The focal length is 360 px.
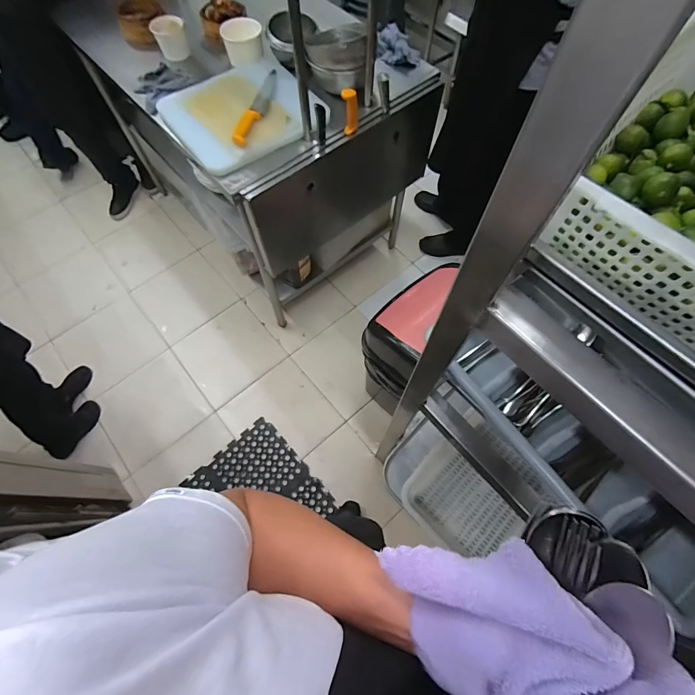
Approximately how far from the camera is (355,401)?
1.561 m

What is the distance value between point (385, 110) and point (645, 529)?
1.162 metres

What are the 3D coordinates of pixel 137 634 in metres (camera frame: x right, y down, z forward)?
(-0.090, 0.124, 0.153)

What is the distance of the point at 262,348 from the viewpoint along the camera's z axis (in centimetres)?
167.8

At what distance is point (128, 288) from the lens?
1.899m

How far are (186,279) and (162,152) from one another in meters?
0.551

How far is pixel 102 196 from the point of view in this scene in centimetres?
202.8

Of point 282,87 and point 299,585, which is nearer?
point 299,585

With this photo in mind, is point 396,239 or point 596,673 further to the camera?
point 396,239

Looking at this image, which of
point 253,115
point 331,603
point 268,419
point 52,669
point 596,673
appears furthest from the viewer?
point 268,419

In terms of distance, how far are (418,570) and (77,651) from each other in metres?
0.213

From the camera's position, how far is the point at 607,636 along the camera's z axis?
0.688ft

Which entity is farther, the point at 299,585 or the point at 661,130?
the point at 661,130

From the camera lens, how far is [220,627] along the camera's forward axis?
184 millimetres

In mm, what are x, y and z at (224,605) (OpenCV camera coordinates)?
(-70, 148, 202)

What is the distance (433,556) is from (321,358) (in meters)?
1.381

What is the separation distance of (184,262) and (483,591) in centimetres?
189.9

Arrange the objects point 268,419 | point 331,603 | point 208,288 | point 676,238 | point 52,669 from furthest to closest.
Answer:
point 208,288
point 268,419
point 331,603
point 676,238
point 52,669

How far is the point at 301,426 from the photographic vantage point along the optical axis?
150.3cm

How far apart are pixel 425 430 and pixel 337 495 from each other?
2.128 ft

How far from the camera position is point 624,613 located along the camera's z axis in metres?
0.222

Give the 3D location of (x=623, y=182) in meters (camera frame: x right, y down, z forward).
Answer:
(0.260, -0.155, 0.336)

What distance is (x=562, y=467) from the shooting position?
1.850 feet
